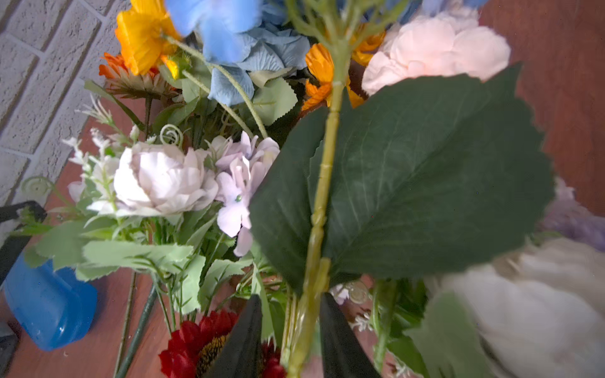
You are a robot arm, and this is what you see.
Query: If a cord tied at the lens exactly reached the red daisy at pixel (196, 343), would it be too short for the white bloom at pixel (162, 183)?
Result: no
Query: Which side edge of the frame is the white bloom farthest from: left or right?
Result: right
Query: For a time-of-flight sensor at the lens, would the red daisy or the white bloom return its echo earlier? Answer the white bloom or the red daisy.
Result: the white bloom
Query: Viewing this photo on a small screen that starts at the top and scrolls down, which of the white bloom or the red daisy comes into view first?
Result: the white bloom
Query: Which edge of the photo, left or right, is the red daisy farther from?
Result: right
